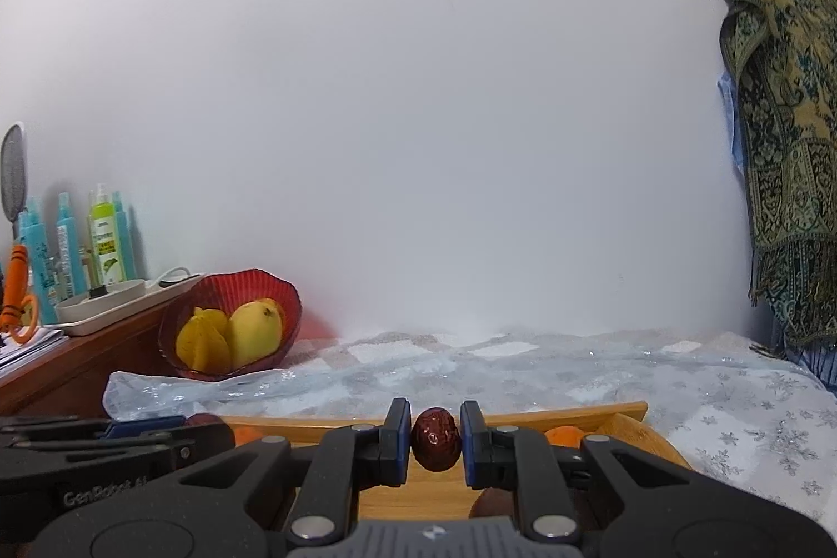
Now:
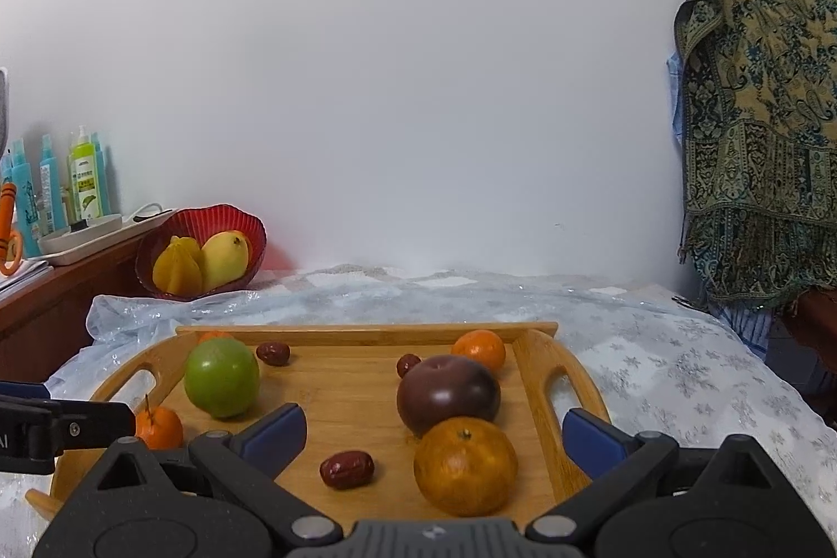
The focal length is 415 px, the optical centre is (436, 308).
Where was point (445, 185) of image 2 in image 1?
[496, 240]
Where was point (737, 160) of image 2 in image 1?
[805, 186]
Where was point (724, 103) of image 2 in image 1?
[782, 122]
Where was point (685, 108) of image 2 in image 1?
[743, 133]
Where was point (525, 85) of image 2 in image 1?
[574, 122]
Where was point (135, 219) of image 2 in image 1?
[161, 285]
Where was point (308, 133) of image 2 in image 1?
[342, 189]
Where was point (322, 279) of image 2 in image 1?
[366, 351]
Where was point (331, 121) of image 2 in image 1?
[366, 174]
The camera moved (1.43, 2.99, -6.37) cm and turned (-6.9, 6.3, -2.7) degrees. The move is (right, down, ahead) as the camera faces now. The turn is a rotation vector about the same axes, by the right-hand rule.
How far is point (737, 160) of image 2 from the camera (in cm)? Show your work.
Match in image 1: (805, 186)
Lens distortion: too large to triangulate
Depth ≈ 46.6 cm
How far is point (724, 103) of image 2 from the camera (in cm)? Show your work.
Match in image 1: (782, 122)
Lens distortion: too large to triangulate
Depth ≈ 49.8 cm
